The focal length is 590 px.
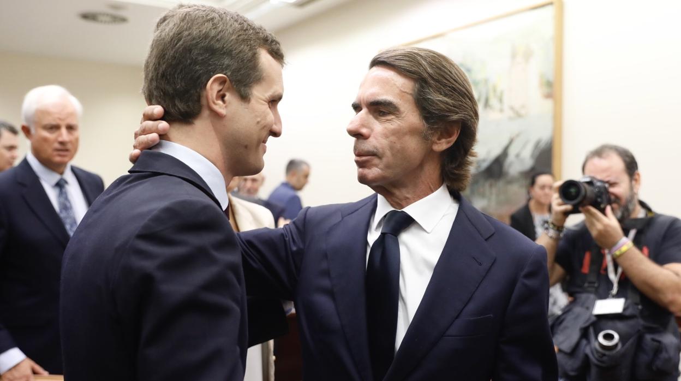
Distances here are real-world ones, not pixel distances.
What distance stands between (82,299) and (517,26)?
4.85 m

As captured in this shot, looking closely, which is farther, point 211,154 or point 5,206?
point 5,206

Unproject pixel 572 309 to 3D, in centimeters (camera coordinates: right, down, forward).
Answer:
(98, 50, 249)

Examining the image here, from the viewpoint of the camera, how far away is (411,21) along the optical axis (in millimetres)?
6254

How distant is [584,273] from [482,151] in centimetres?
294

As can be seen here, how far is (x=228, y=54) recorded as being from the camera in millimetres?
1114

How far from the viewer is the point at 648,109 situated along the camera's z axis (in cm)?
415

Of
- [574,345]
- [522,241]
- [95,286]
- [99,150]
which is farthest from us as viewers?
[99,150]

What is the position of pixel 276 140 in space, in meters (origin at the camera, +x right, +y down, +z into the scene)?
(-0.94, -0.75, 8.68)

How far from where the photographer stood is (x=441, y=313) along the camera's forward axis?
4.53 ft

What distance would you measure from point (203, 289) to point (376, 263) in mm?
672

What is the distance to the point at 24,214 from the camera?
244 centimetres

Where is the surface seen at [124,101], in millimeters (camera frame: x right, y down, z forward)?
(-3845, -1580, 10453)

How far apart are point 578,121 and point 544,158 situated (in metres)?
0.39

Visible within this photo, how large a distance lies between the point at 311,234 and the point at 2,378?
148 cm

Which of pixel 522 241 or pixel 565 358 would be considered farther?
pixel 565 358

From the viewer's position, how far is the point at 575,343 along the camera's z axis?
2381 mm

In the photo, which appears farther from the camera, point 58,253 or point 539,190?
point 539,190

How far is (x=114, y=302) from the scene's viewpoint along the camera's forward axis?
0.89 metres

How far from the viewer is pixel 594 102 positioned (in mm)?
4520

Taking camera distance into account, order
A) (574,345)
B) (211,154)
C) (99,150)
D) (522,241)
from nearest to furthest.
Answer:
(211,154) < (522,241) < (574,345) < (99,150)

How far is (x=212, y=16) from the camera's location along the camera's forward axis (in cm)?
113

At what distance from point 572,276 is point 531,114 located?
102 inches
